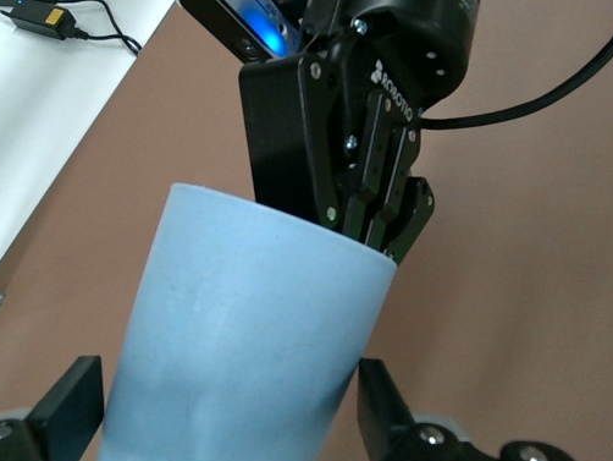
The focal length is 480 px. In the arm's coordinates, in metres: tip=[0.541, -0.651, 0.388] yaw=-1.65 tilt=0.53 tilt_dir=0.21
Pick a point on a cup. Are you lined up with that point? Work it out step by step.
Cup: pixel (230, 341)
Going straight down, the gripper lands at: (228, 389)
Gap right in the picture ~ 0.012 m
Gap up in the picture ~ 0.009 m
Picture right, in the arm's axes = (cos(yaw), sin(yaw)) = (cos(-1.65), sin(-1.65)) = (-0.079, -0.997)
Picture up, in the arm's axes = (-sin(yaw), cos(yaw)) = (0.997, -0.079)
Move = gap right * picture right + gap up * picture up = 0.012 * (-0.079, -0.997) + 0.009 * (0.997, -0.079) = (0.008, -0.013) m
Goal = tip + move = (0.541, -0.651) + (0.008, -0.013) = (0.549, -0.664) m
Distance to move = sqrt(0.008**2 + (-0.013)**2) = 0.015 m
Lined up (within 0.02 m)? 0.015 < 0.02, so yes
